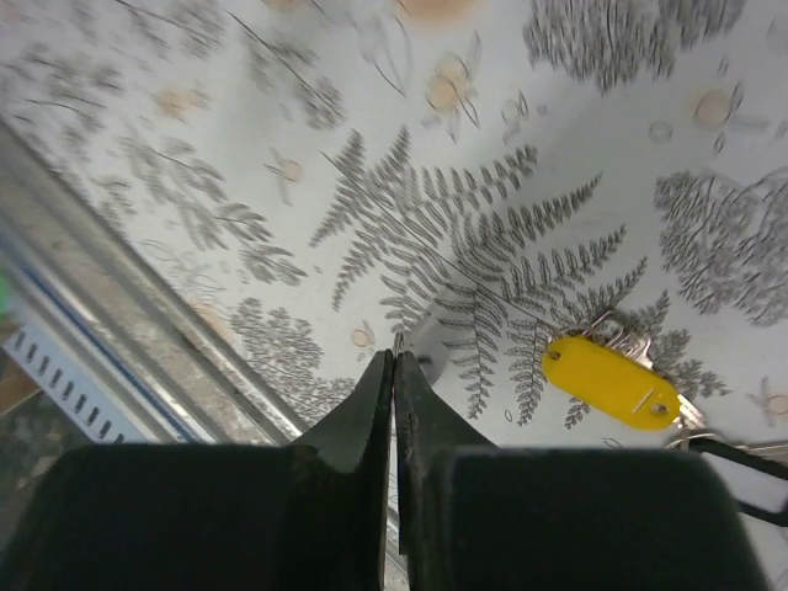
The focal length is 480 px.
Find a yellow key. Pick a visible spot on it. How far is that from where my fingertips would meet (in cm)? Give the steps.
Where the fingertips would meet: at (396, 361), depth ≈ 14.9 cm
Yellow key: at (586, 369), depth ≈ 16.7 cm
Ahead = object depth - fingertip depth = 16.7 - 14.9 = 1.8 cm
Right of the fingertips ≈ 6.6 cm
Down from the fingertips ≈ 0.5 cm
Distance = √(ahead² + right² + down²) = √(1.8² + 6.6² + 0.5²) = 6.9 cm
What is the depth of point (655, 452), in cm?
3.4
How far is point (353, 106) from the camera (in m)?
0.17
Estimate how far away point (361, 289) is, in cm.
19.6
